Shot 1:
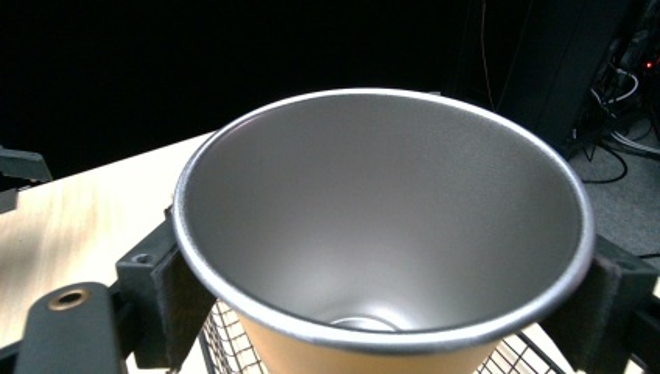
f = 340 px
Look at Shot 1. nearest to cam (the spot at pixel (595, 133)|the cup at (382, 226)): cup at (382, 226)
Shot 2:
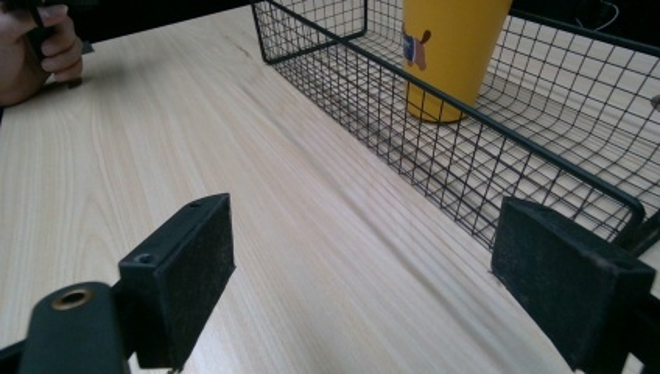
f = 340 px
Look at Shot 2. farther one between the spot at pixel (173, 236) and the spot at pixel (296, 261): spot at pixel (296, 261)
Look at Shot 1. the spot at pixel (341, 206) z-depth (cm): 11.7
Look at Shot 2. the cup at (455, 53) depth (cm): 24.1
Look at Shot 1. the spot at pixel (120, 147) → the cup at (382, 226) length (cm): 101.7
